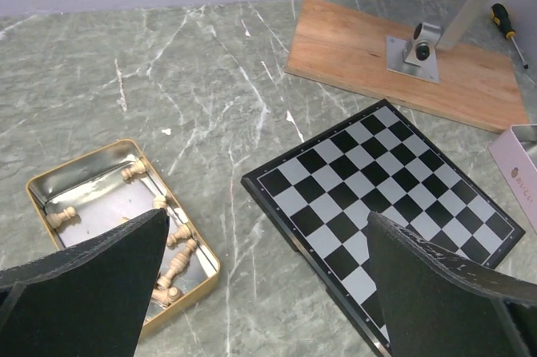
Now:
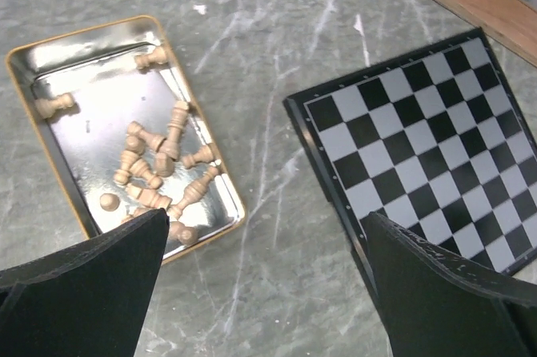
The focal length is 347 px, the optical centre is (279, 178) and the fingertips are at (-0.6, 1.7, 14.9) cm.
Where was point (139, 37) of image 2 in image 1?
[123, 158]
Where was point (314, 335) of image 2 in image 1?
out of view
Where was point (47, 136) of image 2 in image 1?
[57, 241]
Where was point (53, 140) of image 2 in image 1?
[61, 244]
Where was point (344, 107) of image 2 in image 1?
[290, 175]
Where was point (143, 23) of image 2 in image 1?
[125, 147]
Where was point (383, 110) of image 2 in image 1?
[322, 171]
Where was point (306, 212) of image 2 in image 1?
[278, 263]
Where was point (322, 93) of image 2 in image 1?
[269, 168]
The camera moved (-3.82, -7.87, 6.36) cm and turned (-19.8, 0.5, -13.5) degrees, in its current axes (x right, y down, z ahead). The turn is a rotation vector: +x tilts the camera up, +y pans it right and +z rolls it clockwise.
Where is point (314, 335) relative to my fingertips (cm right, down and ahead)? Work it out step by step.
Same point in image 1: out of view, so can't triangulate
Estimated depth ~ 33.1 cm
Right of the camera = (x - centre x) * depth / focal length = (314 - 279) * 33.1 / 347 = 3.3 cm
Down from the camera = (y - centre y) * depth / focal length = (335 - 178) * 33.1 / 347 = 15.0 cm
Offset = (right, down, depth) - fingertips = (3.3, 15.0, 33.1) - (-0.6, 1.7, 14.9) = (3.9, 13.3, 18.2) cm
Is that point where the fingertips would close? no
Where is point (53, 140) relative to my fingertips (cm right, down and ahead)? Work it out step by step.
Same point in image 1: (61, 244)
Lens distortion: small
With the camera's turn undone = (61, 244) rotated by (19.8, -0.5, 13.5) degrees = (57, 69)
Disparity in y = 69 - 140 = -71 px
Pixels from centre = 69 - 178 = -109 px
Depth = (focal length * move down - pixels from centre * move ahead) / disparity = (347 * (-7.87) - (-109) * 6.36) / (-71) = (-2730.89 - (-693.24)) / (-71) = -2037.65 / (-71) = 28.7 cm
Right of the camera ~ -19.0 cm
Down from the camera ~ -3.2 cm
Offset = (right, down, depth) - fingertips = (-19.0, -3.2, 28.7) - (-0.6, 1.7, 14.9) = (-18.4, -4.9, 13.8) cm
Is that point where the fingertips would close? no
